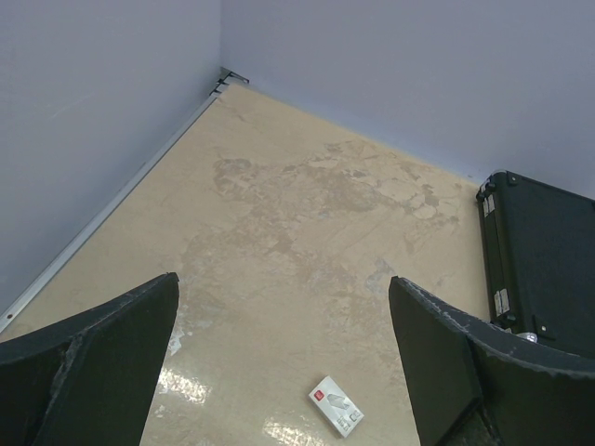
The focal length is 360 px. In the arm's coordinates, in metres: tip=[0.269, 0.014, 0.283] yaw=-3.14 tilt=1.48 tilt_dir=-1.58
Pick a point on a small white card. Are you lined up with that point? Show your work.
Small white card: pixel (327, 395)
Where the gripper would land, going straight down: (240, 408)
Error right in the picture ≈ 0.087 m
Error up in the picture ≈ 0.013 m
Picture right, in the arm's axes = (cos(yaw), sin(yaw)) = (cos(-3.14), sin(-3.14)) = (-1.000, -0.002)
Picture up, in the arm's axes = (-sin(yaw), cos(yaw)) = (0.002, -1.000)
Move = error right × picture right + error up × picture up = 0.087 × (-1.000, -0.002) + 0.013 × (0.002, -1.000) = (-0.087, -0.013) m
New position = tip + move = (0.269, 0.014) + (-0.087, -0.013) = (0.182, 0.001) m
Distance to move = √((-0.087)² + (-0.013)²) = 0.088 m
Lined up (within 0.02 m)? 0.088 ≥ 0.02, so no
